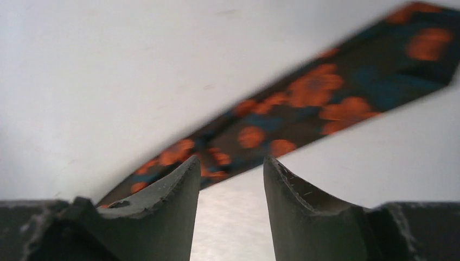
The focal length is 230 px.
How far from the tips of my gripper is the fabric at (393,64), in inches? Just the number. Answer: 6.2
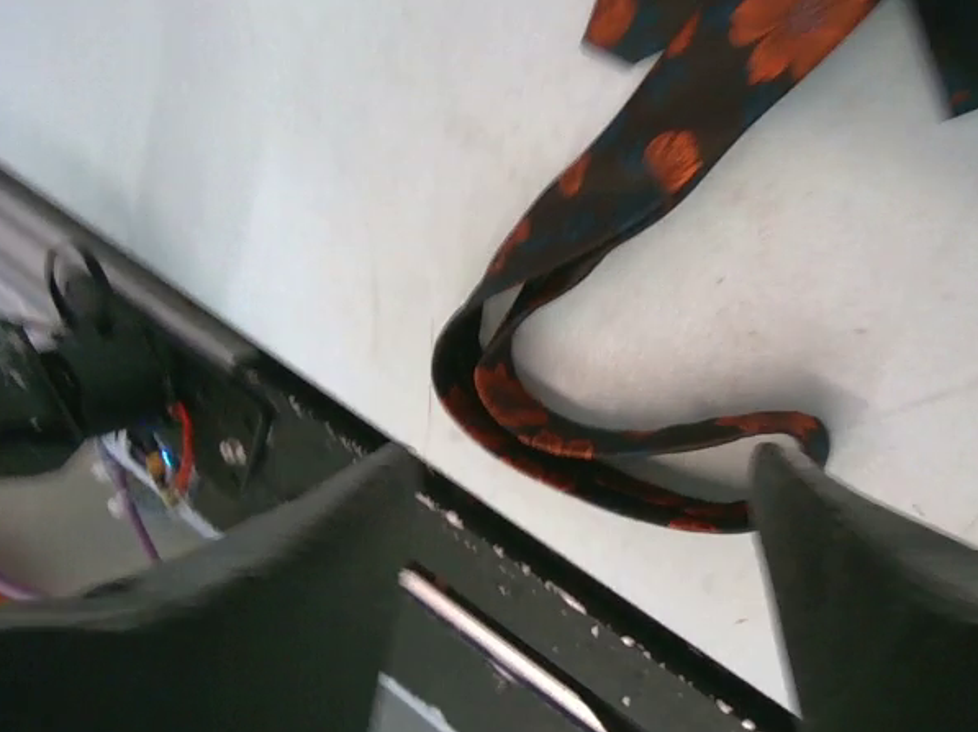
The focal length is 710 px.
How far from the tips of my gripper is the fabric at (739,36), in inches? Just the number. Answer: 7.5
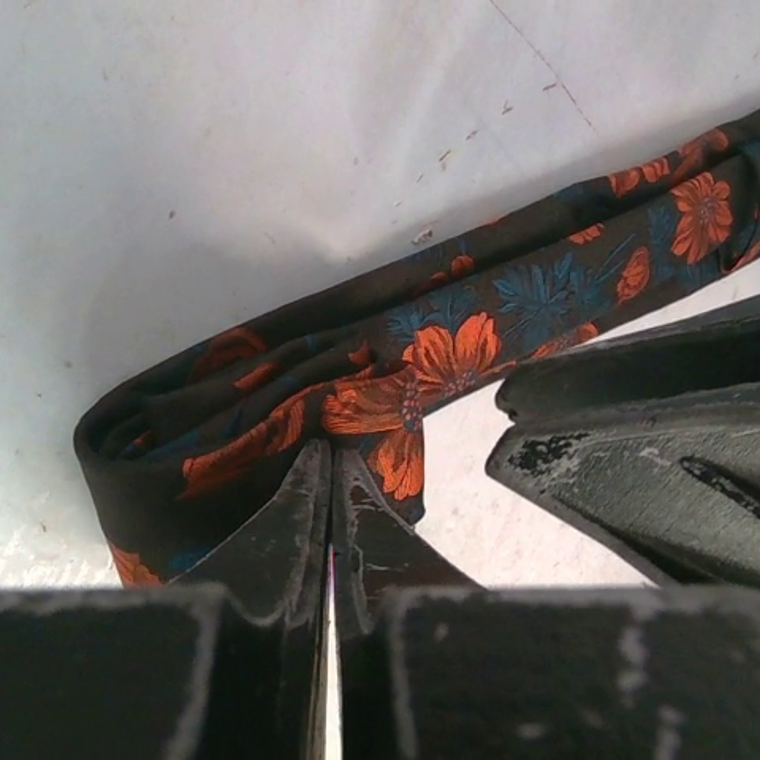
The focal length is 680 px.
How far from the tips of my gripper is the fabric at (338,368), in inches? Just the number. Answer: 0.8
